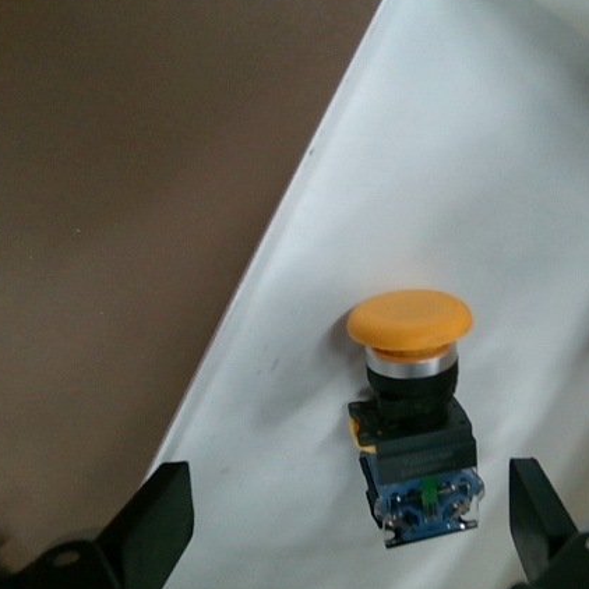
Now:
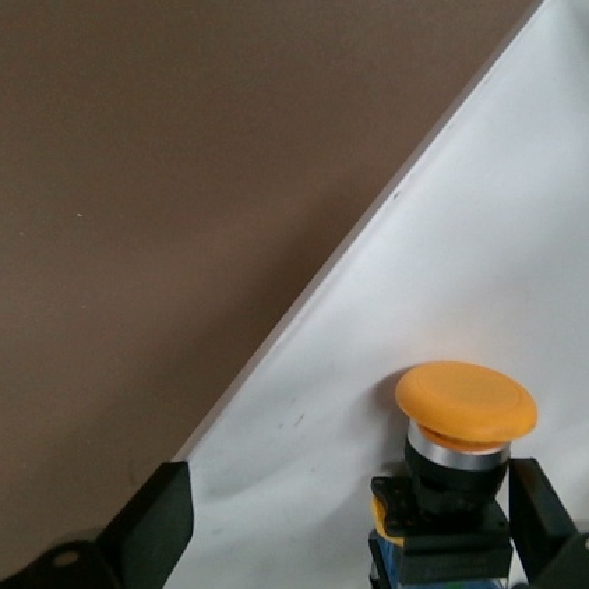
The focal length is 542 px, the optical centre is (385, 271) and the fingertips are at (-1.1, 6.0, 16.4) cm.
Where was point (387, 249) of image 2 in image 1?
[317, 201]
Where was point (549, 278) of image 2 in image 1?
[475, 200]
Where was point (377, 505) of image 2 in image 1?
[353, 425]
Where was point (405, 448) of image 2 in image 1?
[367, 374]
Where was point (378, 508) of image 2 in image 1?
[354, 427]
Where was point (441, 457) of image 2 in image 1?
[396, 371]
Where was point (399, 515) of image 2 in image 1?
[371, 428]
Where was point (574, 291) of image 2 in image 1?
[502, 207]
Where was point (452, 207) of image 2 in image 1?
[369, 152]
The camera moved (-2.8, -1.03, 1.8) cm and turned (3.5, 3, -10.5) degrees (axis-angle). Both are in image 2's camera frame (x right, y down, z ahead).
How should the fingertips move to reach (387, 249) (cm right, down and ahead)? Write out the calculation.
In image 1: (317, 201)
Lens distortion: small
Corrected for the turn = (317, 201) rotated by (-3.5, -3, 10.5) degrees = (300, 220)
Shift in x = 300 − 387 = -87 px
Pixels from centre = 300 − 385 = -85 px
Depth = (focal length × move right − pixels from centre × move ahead) ÷ shift = (542 × (-2.8) − (-85) × 1.8) ÷ (-87) = (-1517.6 − (-153)) ÷ (-87) = -1364.6 ÷ (-87) = 15.7 cm
Right of the camera = (x − centre x) × depth ÷ focal length = (387 − 385) × 15.7 ÷ 542 = 0.1 cm
Down from the camera = (y − centre y) × depth ÷ focal length = (249 − 271) × 15.7 ÷ 542 = -0.6 cm
From the fingertips = (right, down, depth) − fingertips = (0.1, -0.6, 15.7) − (-1.1, 6.0, 16.4) = (1.2, -6.6, -0.7) cm
If I closed now, would that point be between the fingertips? no
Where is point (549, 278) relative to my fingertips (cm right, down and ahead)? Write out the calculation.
In image 1: (475, 200)
Lens distortion: small
Corrected for the turn = (475, 200) rotated by (-3.5, -3, 10.5) degrees = (454, 248)
Shift in x = 454 − 549 = -95 px
Pixels from centre = 454 − 385 = 69 px
Depth = (focal length × move right − pixels from centre × move ahead) ÷ shift = (542 × (-2.8) − 69 × 1.8) ÷ (-95) = (-1517.6 − 124.2) ÷ (-95) = -1641.8 ÷ (-95) = 17.3 cm
Right of the camera = (x − centre x) × depth ÷ focal length = (549 − 385) × 17.3 ÷ 542 = 5.2 cm
Down from the camera = (y − centre y) × depth ÷ focal length = (278 − 271) × 17.3 ÷ 542 = 0.2 cm
From the fingertips = (right, down, depth) − fingertips = (5.2, 0.2, 17.3) − (-1.1, 6.0, 16.4) = (6.3, -5.8, 0.9) cm
If I closed now, would that point be between the fingertips? no
